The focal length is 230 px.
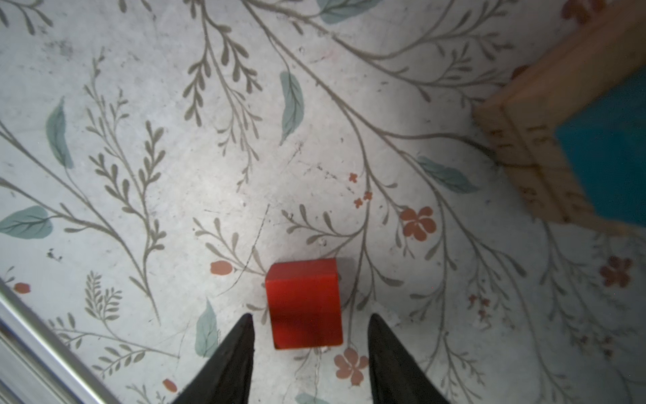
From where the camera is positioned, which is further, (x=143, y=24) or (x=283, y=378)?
(x=283, y=378)

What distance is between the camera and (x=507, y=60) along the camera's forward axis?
87mm

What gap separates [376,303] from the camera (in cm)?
10.6

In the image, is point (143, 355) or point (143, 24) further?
point (143, 355)

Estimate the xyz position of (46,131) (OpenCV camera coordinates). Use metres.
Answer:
(-0.119, -0.028, 0.101)

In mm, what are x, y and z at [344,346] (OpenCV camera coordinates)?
(16, 68, 111)

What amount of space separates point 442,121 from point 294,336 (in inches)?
4.04

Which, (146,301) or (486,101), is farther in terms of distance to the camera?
(146,301)

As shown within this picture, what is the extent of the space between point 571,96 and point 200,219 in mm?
134

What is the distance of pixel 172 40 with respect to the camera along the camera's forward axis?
93 millimetres

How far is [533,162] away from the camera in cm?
7.8

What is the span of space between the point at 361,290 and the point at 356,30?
10.4 cm

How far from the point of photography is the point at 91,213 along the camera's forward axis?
4.20 inches

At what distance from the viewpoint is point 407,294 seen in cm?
10.5

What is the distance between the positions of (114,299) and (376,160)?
0.466 ft

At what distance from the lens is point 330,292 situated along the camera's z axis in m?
0.090

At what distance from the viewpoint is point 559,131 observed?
62mm
